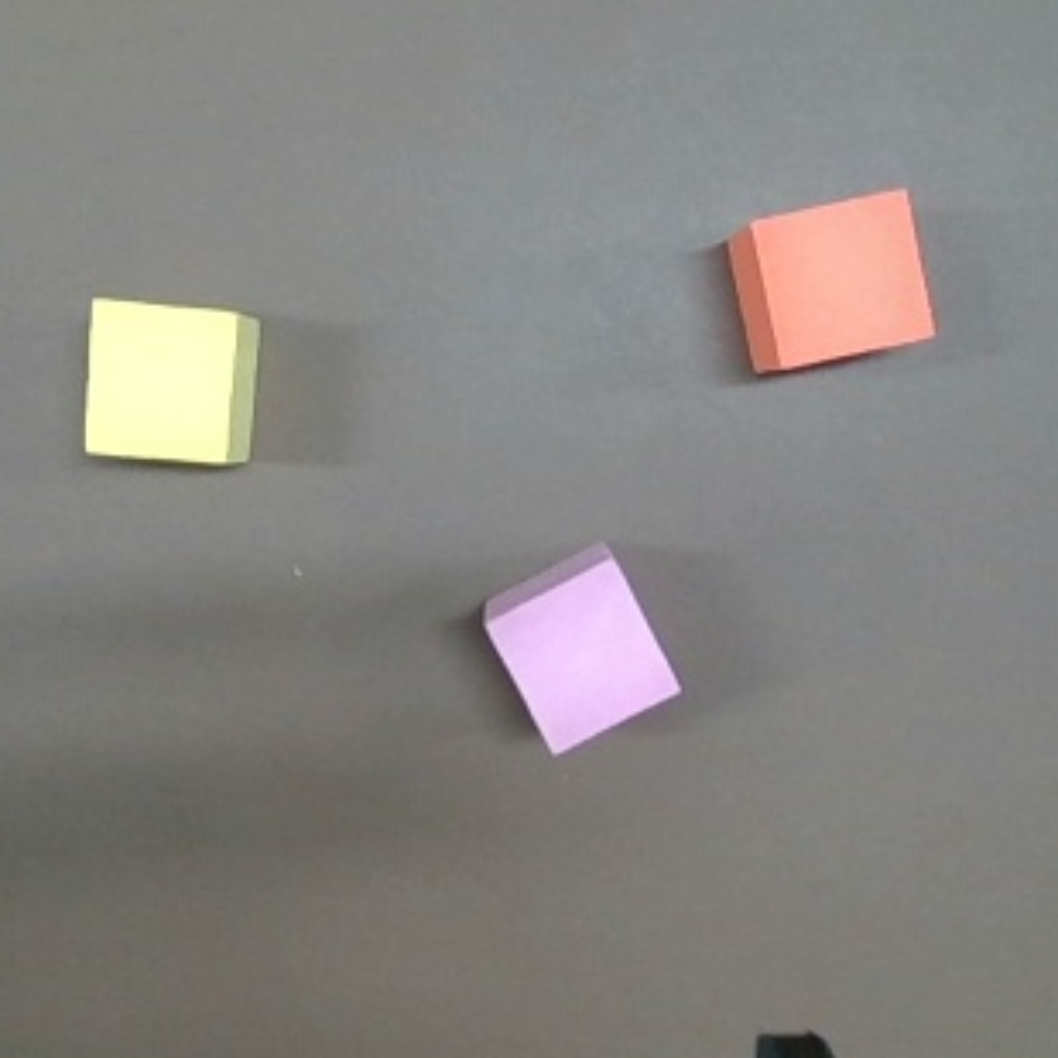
- width across the orange loose cube at 833,285: 7.3 cm
- width of the pink loose cube at 583,645 in scene: 6.1 cm
- width (the yellow loose cube at 169,378): 6.7 cm
- distance from camera to the yellow loose cube at 169,378: 53.1 cm
